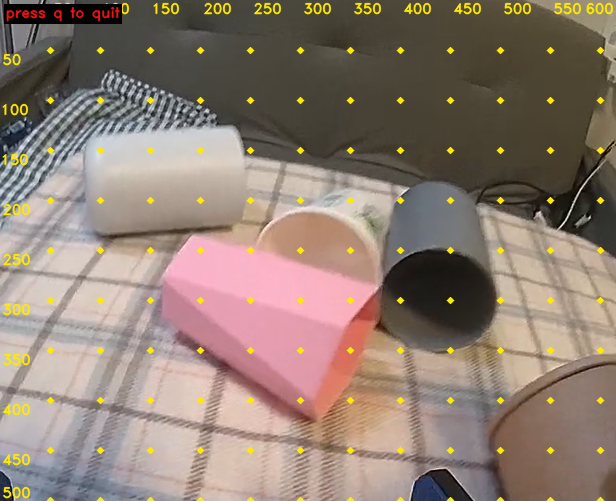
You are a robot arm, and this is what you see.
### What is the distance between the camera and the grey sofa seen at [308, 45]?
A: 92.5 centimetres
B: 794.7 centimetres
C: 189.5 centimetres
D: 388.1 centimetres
A

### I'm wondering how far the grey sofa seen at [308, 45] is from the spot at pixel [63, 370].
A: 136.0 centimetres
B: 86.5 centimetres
B

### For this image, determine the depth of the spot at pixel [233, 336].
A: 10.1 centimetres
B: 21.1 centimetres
B

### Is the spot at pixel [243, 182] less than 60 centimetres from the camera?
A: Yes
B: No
A

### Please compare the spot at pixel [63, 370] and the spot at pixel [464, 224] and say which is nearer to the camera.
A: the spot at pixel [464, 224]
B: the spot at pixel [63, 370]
B

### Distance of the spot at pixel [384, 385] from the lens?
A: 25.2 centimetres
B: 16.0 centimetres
A

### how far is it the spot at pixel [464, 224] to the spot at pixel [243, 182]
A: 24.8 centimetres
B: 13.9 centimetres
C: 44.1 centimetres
B

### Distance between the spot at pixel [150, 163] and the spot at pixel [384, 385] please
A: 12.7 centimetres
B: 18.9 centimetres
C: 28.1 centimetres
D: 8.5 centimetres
B

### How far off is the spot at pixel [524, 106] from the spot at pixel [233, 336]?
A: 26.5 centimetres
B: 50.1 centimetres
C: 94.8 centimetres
C

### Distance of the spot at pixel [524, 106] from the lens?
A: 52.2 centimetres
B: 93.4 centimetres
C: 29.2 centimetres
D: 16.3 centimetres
B

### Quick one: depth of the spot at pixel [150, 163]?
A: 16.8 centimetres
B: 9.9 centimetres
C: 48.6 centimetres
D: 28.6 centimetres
D

